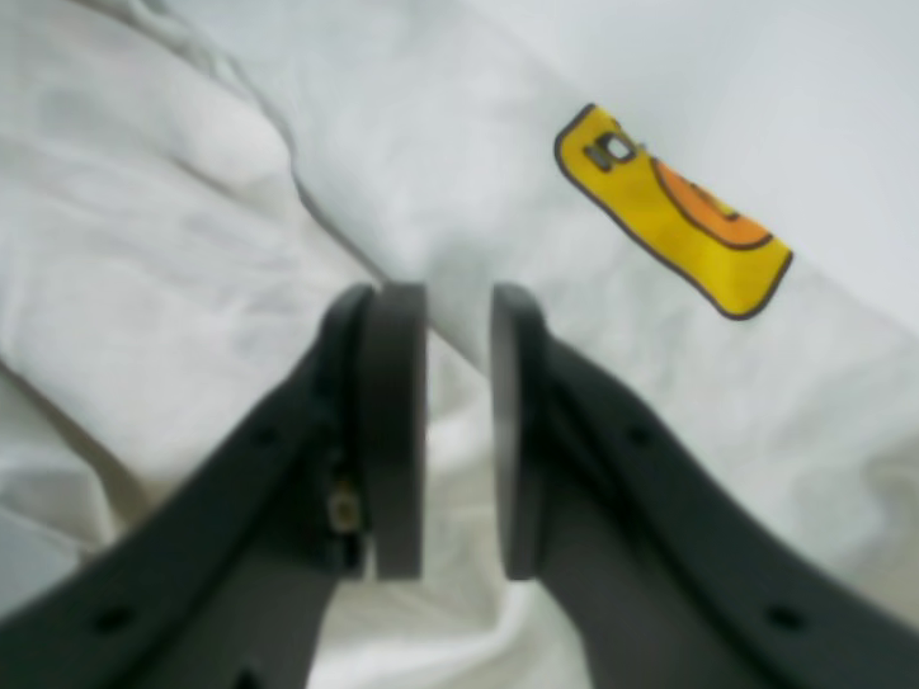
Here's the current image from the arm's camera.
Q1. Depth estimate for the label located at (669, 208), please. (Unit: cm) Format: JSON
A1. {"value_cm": 21.2}

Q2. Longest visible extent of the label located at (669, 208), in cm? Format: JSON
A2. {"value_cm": 8.0}

